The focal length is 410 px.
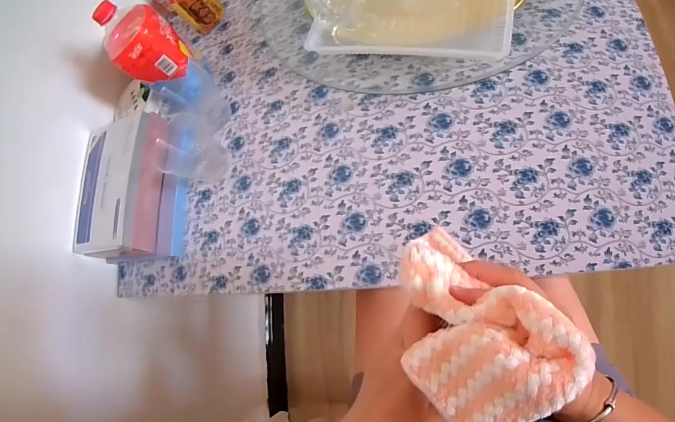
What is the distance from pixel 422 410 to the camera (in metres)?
0.23

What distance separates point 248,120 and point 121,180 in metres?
0.19

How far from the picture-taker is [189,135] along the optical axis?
1.797 ft

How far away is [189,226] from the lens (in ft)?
1.76

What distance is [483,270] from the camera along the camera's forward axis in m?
0.25

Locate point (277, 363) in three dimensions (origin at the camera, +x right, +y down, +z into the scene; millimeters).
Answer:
(-175, 405, 1038)

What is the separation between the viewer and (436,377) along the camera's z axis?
8.24 inches

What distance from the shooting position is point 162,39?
47.0 cm

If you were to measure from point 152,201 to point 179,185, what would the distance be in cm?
4.4

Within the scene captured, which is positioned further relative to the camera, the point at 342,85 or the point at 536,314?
the point at 342,85

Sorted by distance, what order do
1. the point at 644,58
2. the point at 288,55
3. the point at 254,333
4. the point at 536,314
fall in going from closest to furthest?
the point at 536,314 < the point at 644,58 < the point at 288,55 < the point at 254,333

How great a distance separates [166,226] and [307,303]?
0.61 metres

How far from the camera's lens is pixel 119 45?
1.612ft

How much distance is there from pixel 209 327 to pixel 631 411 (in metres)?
0.77

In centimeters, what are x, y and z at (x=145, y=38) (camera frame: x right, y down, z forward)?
(-25.4, -22.3, 44.6)

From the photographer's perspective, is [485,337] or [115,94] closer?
[485,337]

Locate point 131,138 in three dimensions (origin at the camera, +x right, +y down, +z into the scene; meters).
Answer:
(-0.286, -0.104, 0.500)

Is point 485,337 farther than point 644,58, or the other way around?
point 644,58

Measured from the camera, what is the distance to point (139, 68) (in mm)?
470

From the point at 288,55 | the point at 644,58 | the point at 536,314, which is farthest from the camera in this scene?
the point at 288,55

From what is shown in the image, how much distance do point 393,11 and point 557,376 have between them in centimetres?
46.6

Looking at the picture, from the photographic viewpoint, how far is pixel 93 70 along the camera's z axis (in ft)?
1.75

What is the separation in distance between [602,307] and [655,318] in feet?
0.54
